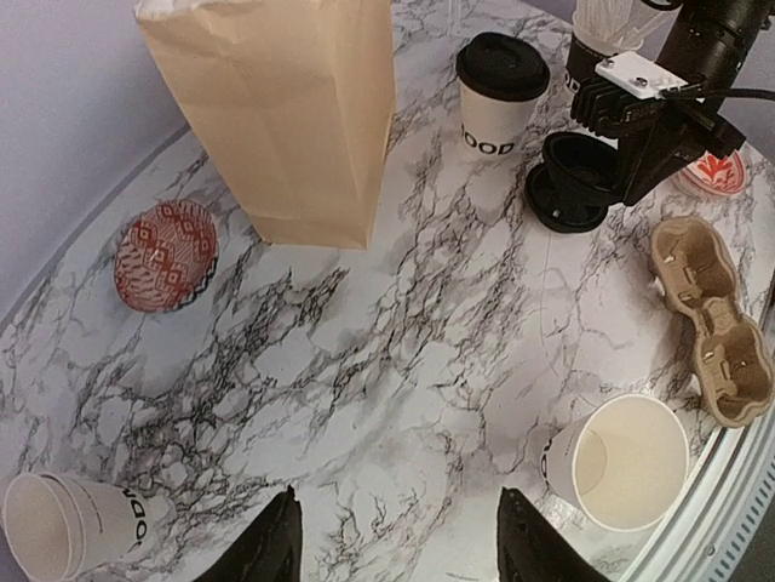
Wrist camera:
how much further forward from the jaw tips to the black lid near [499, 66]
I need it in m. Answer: Roughly 0.311 metres ahead of the tips.
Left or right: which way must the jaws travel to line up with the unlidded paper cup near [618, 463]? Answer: That's right.
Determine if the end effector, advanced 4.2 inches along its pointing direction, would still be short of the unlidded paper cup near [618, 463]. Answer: Yes.
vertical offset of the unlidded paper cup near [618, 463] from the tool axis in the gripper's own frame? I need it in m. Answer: Go 0.152 metres down.
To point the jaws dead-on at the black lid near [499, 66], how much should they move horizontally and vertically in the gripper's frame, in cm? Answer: The gripper should go 9.1 centimetres right and 14.4 centimetres up.
